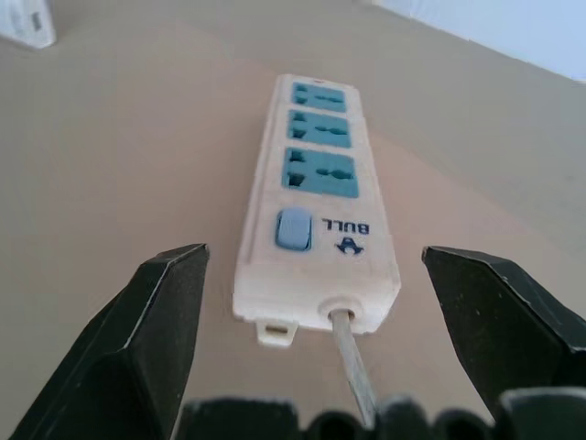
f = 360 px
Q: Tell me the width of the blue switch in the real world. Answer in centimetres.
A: 1.3 centimetres
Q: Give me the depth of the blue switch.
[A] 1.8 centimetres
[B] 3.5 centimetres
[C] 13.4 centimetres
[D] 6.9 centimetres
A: [C]
